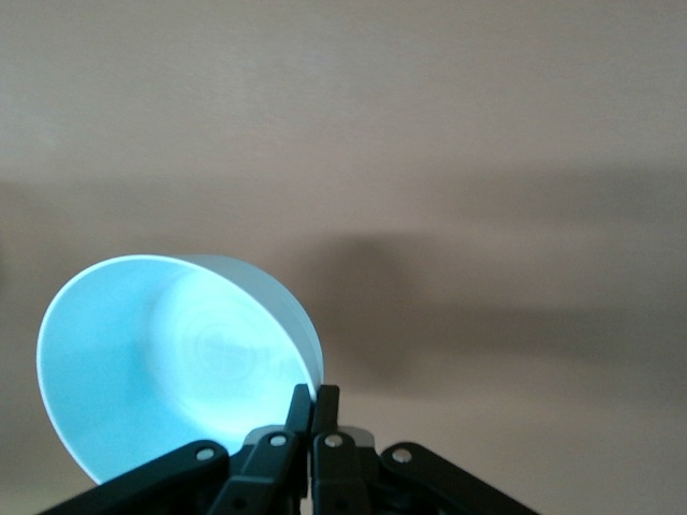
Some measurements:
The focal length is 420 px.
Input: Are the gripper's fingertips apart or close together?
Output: Close together
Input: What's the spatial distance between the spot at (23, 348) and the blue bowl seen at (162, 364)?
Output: It's about 28.7cm.
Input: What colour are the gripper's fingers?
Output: Black
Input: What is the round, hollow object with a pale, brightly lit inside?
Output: It looks like a plastic cup or similar round container.
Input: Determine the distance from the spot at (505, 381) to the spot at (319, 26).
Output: Close to 25.4cm.
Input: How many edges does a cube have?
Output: Twelve
